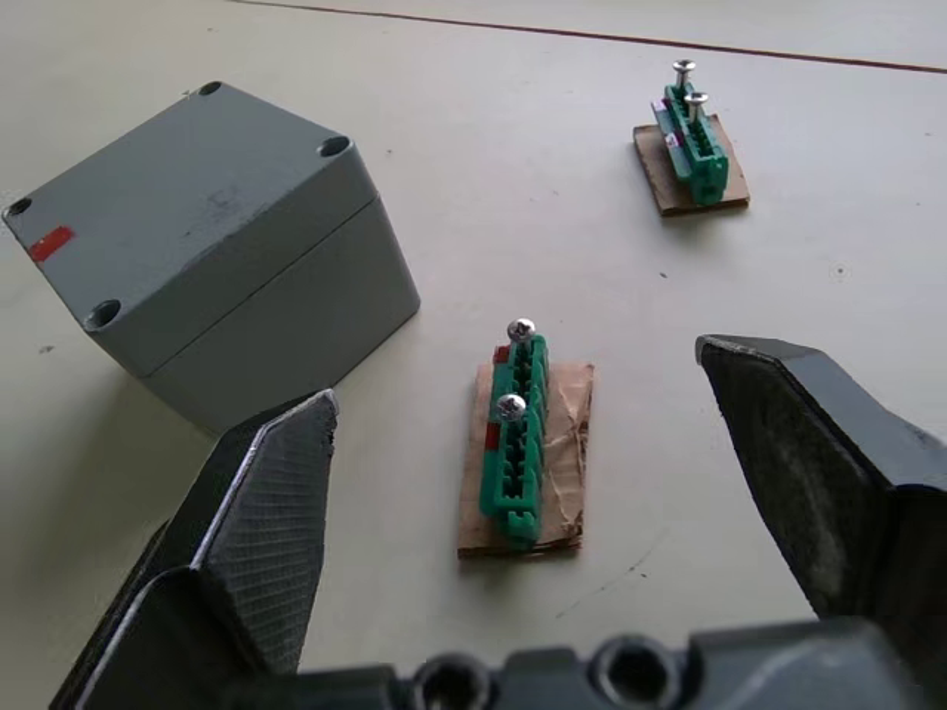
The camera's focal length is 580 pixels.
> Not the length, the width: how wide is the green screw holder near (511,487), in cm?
Roughly 1.3 centimeters.
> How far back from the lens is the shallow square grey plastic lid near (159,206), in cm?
Close to 13.3 centimeters.
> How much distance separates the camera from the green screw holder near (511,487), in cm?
Looks like 12.2 centimeters.
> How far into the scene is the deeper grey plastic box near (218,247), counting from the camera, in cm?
Roughly 12.0 centimeters from the viewpoint.
